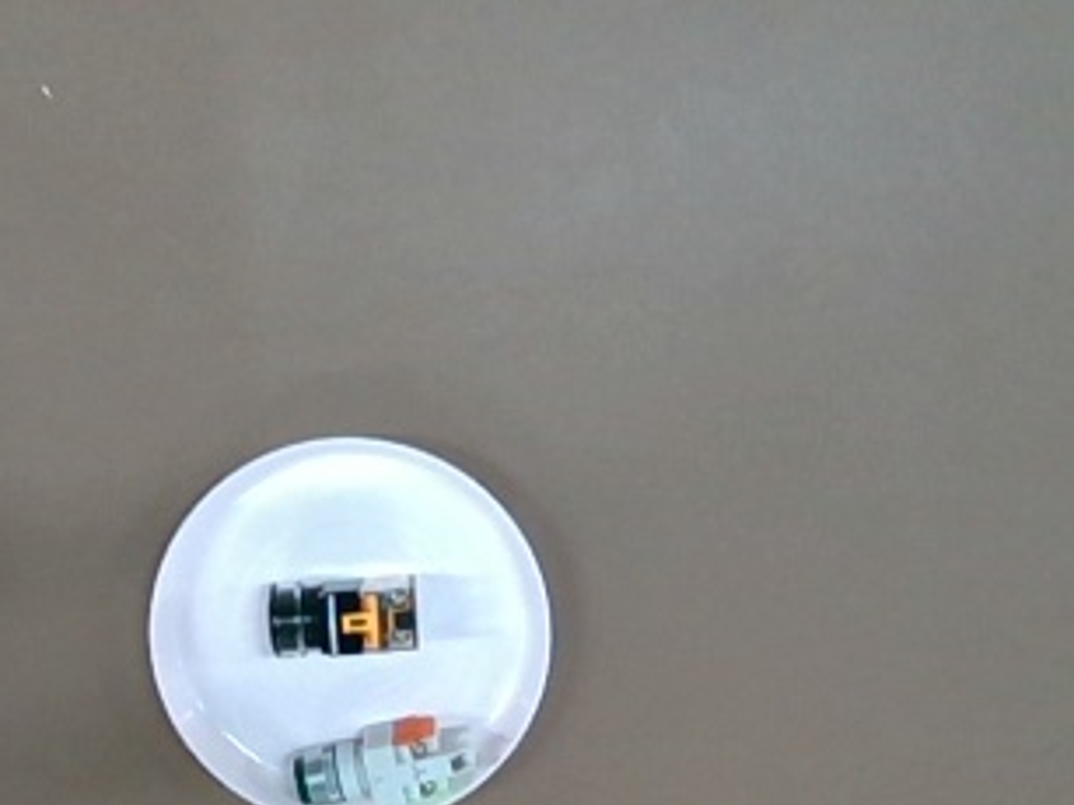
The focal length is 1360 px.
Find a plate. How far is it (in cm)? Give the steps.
Pixel: (341, 512)
Endpoints: (152, 633), (550, 633)
Size in pixels = 550 - 152 = 398 px
Real size ~ 18.5 cm
Distance = focal length * real size / size in pixels = 1360 * 18.5 / 398 = 63.2 cm
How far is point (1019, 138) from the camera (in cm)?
59.3
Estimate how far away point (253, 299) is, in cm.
61.6
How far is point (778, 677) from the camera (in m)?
0.637
